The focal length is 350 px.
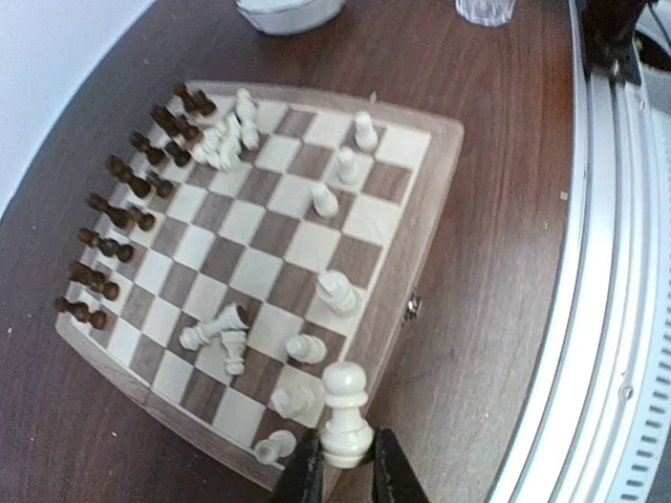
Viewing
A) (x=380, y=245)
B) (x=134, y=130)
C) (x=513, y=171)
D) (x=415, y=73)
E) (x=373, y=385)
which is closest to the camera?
(x=373, y=385)

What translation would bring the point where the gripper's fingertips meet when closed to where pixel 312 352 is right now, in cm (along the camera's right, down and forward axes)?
(-2.0, -0.1, 10.7)

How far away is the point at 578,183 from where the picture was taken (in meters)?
0.237

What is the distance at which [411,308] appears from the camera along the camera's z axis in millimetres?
220

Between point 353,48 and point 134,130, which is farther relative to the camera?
point 134,130

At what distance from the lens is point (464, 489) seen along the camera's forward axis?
18.8 cm

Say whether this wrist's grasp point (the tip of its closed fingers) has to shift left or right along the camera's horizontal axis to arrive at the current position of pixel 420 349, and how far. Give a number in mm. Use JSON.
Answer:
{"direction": "right", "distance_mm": 48}

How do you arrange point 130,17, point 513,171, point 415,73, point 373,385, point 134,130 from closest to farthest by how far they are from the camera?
point 373,385 < point 513,171 < point 415,73 < point 134,130 < point 130,17

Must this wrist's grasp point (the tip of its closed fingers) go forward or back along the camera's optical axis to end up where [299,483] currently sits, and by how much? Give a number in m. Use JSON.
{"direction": "back", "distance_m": 0.028}

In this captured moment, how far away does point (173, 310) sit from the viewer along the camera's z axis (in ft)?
0.770

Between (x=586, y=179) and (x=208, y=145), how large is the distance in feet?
1.006

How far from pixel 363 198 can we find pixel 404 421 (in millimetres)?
150

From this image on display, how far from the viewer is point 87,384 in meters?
0.258

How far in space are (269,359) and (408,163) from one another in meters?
0.161

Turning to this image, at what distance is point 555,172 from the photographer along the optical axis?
0.797 feet

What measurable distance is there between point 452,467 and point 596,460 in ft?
0.342

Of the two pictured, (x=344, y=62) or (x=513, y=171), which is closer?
(x=513, y=171)

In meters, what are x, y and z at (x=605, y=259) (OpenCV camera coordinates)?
(0.194, -0.002, 0.215)

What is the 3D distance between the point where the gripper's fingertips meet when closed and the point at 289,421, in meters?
0.120

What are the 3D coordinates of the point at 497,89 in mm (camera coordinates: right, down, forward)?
(139, -158, 277)

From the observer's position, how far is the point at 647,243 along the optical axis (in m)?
0.209

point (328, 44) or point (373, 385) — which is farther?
point (328, 44)

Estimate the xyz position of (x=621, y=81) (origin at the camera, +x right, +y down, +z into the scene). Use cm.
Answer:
(28.6, -18.8, 25.6)

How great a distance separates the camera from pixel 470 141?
26.4 cm

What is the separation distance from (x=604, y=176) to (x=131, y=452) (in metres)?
0.459

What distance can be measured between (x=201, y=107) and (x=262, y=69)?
0.095 metres

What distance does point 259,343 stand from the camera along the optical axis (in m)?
0.218
